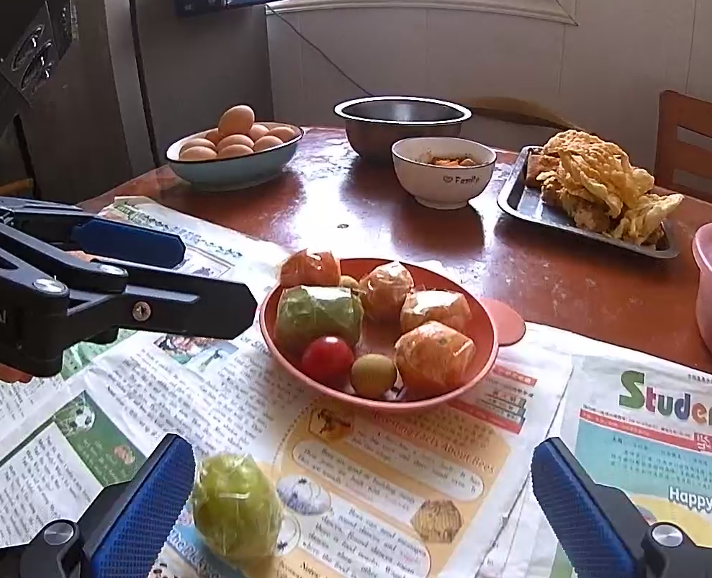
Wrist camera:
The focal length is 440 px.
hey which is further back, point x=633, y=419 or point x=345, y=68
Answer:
point x=345, y=68
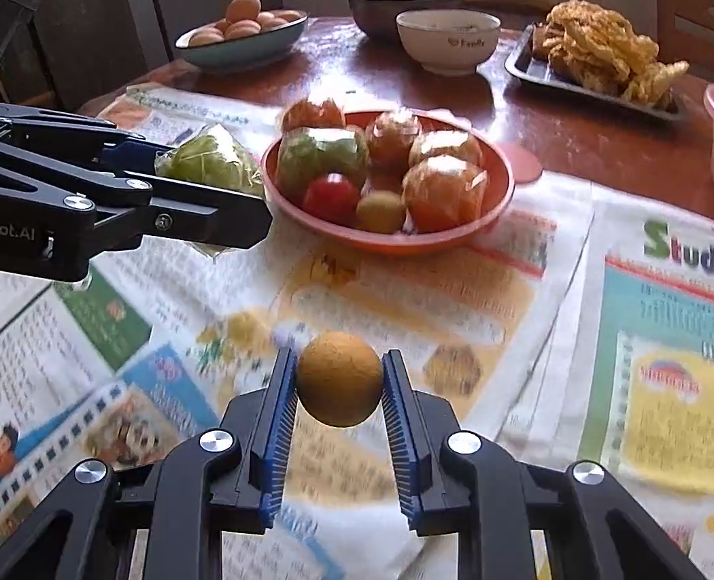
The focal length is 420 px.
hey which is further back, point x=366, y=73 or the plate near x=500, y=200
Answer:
point x=366, y=73
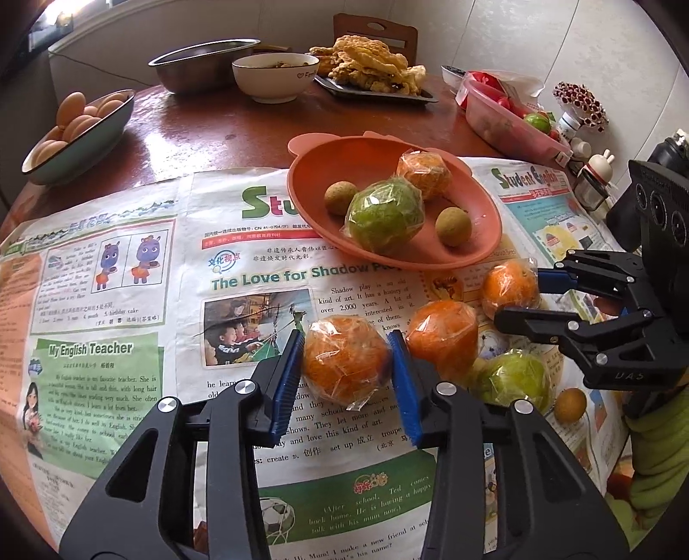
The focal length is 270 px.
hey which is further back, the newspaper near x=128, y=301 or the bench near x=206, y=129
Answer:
the bench
